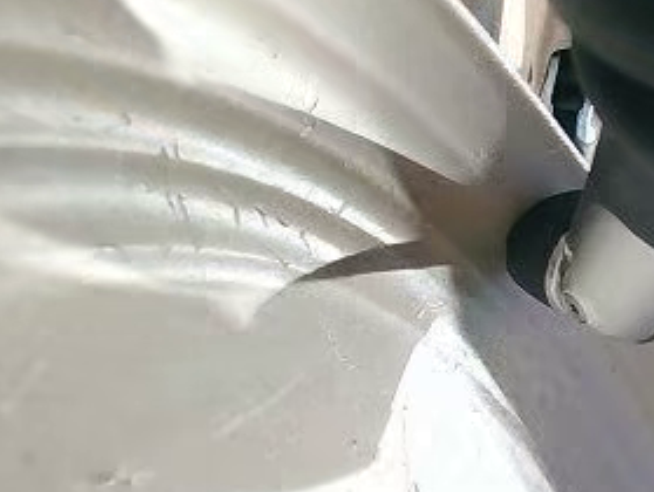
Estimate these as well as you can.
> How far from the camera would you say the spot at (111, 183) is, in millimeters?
92 mm.
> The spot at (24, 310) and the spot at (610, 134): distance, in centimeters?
6.7 cm.
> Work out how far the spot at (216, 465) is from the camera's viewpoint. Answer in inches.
3.5 in.
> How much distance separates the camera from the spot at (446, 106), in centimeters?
10.5 cm.
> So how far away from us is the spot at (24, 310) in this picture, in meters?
0.083 m.
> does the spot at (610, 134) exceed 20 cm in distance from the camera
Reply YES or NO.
NO.
